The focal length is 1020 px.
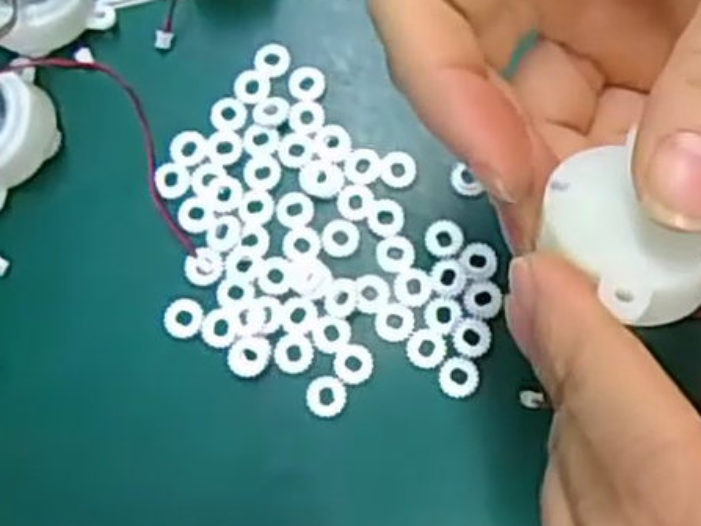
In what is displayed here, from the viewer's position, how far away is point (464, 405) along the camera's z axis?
27.3 centimetres

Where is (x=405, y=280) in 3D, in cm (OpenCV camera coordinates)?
(1.5, 0.5, 28.0)

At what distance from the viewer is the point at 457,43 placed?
7.10 inches

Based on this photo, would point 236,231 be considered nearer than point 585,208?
No

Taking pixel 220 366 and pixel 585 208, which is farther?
pixel 220 366

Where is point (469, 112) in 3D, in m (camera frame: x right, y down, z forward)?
(0.021, -0.026, 0.175)

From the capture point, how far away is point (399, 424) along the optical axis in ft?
0.898

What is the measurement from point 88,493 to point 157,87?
11.4 centimetres

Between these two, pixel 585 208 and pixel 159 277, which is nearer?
pixel 585 208

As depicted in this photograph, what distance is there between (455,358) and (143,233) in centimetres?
9.4

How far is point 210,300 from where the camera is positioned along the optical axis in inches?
11.15

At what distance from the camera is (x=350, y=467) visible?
0.898 feet

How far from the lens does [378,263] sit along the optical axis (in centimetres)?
28.2

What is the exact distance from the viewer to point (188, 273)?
285 millimetres

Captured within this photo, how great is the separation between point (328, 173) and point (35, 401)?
100mm

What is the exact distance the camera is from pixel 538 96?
20.9 cm

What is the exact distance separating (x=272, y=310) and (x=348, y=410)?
0.034 metres

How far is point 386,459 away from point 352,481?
11 mm

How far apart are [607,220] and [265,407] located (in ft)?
0.434

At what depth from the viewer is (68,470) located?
27.8 centimetres

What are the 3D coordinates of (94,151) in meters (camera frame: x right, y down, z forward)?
(-0.073, -0.032, 0.295)
